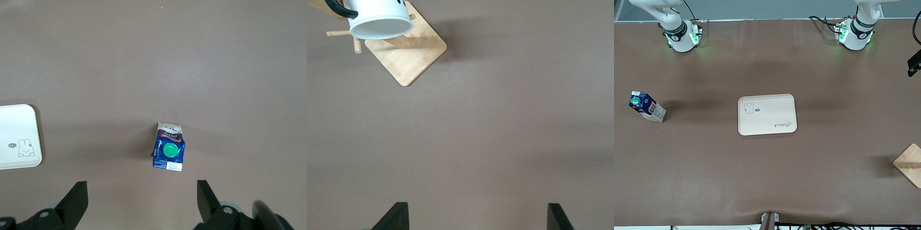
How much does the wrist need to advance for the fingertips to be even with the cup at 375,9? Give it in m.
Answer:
0.185 m
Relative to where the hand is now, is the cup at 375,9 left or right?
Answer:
left
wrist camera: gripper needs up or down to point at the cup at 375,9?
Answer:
up
